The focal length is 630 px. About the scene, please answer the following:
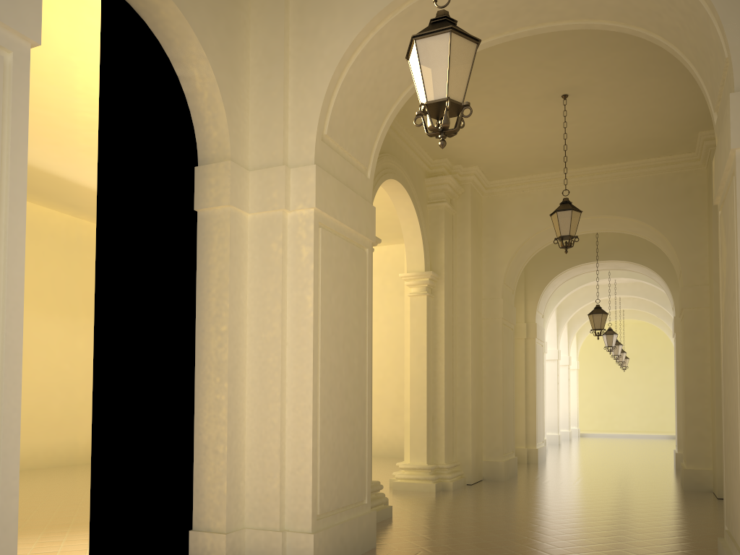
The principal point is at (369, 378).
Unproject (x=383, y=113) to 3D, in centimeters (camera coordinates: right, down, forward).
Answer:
(15, -302, 719)

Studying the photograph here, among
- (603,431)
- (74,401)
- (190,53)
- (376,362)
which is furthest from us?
(603,431)

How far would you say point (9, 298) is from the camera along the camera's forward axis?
324 centimetres

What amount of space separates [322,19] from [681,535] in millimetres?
7339

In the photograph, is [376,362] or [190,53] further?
[376,362]

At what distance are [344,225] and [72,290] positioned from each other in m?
12.9

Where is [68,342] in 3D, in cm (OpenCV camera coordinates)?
(-805, -95, 1689)

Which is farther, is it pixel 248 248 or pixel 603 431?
pixel 603 431

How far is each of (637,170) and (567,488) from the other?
6587 mm

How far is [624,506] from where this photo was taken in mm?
10324

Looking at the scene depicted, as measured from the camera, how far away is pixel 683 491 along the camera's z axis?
479 inches

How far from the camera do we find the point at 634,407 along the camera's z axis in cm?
3738

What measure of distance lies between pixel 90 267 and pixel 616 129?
45.1ft

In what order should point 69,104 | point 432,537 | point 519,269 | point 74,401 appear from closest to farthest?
point 432,537
point 69,104
point 519,269
point 74,401

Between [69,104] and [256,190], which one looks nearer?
[256,190]

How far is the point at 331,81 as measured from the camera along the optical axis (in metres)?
6.20

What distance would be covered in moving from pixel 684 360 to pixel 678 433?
15.7 ft

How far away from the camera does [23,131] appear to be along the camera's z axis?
3329 mm

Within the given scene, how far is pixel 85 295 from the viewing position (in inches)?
686

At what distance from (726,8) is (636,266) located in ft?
44.2

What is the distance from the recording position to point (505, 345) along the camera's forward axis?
563 inches

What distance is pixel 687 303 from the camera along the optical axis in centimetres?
1244

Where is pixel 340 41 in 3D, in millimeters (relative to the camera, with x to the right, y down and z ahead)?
(-292, -3279, 6159)
